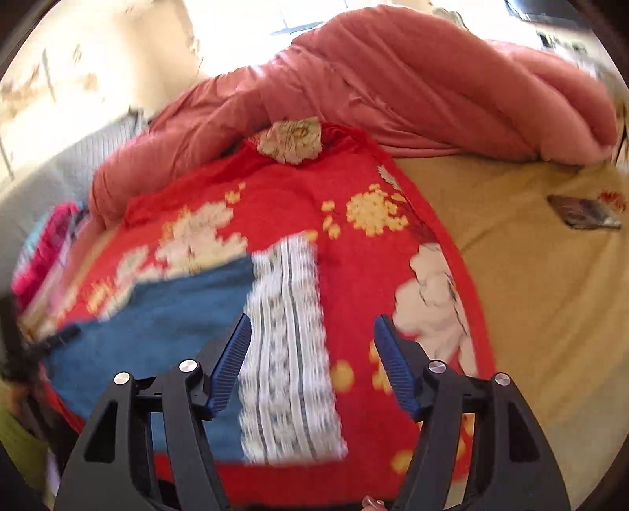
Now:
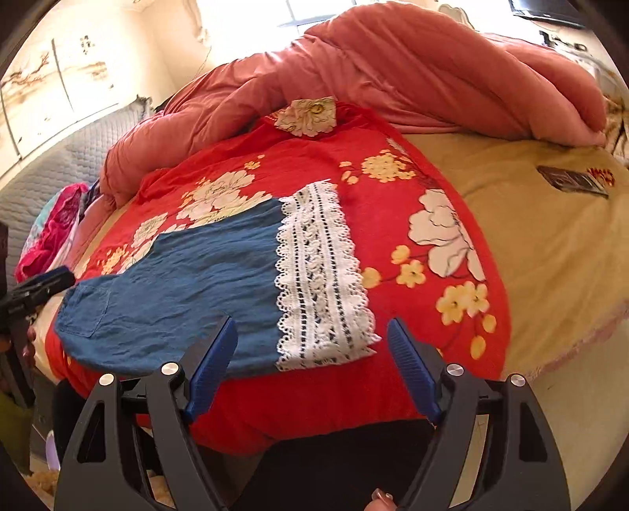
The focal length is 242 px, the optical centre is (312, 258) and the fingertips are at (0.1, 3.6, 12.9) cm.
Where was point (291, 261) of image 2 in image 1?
[256, 347]
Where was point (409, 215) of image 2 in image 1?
[395, 289]
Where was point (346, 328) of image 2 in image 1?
[308, 443]
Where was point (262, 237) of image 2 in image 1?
[232, 304]
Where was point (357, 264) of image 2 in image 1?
[327, 362]
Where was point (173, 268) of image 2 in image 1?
[148, 329]
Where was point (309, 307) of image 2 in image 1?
[272, 404]
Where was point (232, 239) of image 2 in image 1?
[203, 301]
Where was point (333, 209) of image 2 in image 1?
[304, 281]
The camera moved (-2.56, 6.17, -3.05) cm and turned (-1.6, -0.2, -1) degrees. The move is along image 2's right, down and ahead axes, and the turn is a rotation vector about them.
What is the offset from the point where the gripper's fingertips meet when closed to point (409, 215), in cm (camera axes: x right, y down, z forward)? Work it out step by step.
Match in image 1: (395, 289)
Lens distortion: small
With the camera's turn undone = (395, 289) rotated by (1.6, 0.2, 1) degrees = (395, 284)
Parallax in y = 284 − 215 = 69 px
Pixels from centre = 284 − 258 = 26 px
Depth = (focal length × move down − pixels from centre × move ahead) / parallax = (242 × 6.17 − 26 × (-3.05)) / 69 = (1493.14 − (-79.3)) / 69 = 1572.44 / 69 = 22.8 cm
Right of the camera ≈ 9.8 cm
Down from the camera ≈ -4.3 cm
Offset = (right, down, depth) − fingertips = (9.8, -4.3, 22.8) − (0.1, 3.6, 12.9) = (9.7, -7.9, 9.9) cm
Would closing now pinch that exact spot? no
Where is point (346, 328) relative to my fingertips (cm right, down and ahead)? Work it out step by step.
Match in image 1: (308, 443)
Lens distortion: too large to triangulate
Estimated depth ≈ 14.5 cm
Right of the camera ≈ 2.2 cm
Down from the camera ≈ 4.3 cm
Offset = (right, down, depth) − fingertips = (2.2, 4.3, 14.5) − (0.1, 3.6, 12.9) = (2.1, 0.7, 1.6) cm
Would closing now pinch that exact spot? maybe
